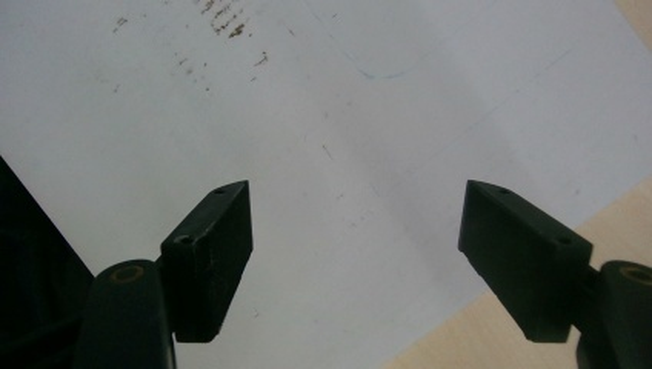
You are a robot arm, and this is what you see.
The distance between the lens and the white sheet at (323, 116) is 28.6 cm.
The spot at pixel (108, 236) is at a depth of 29.8 cm.
From the look of it, the spot at pixel (474, 62) is 28.0 cm from the camera.
The spot at pixel (374, 180) appears at a camera distance of 28.7 cm.
The camera sees the spot at pixel (585, 129) at a depth of 27.8 cm.
